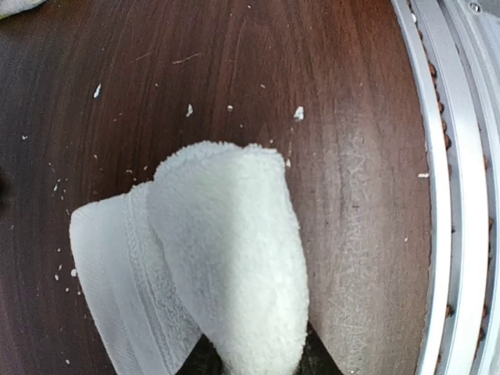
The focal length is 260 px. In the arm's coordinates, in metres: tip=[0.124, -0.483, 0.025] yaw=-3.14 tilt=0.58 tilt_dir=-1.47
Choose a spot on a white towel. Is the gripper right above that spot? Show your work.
White towel: pixel (217, 210)
Spot straight below the gripper: (259, 331)
Offset right in the image ~ -0.009 m
Offset up in the image ~ 0.045 m
Image right, in the arm's axes = (cos(yaw), sin(yaw)) = (cos(-3.14), sin(-3.14)) = (-1.000, -0.002)
Image up, in the arm's axes = (-sin(yaw), cos(yaw)) = (0.002, -1.000)
Move = offset right * image right + offset up * image up = -0.009 * (-1.000, -0.002) + 0.045 * (0.002, -1.000) = (0.009, -0.045) m
New position = tip + move = (0.124, -0.483) + (0.009, -0.045) = (0.133, -0.528) m
Length of the move = sqrt(0.009**2 + (-0.045)**2) = 0.046 m
Lined up (within 0.02 m)? 0.046 >= 0.02, so no
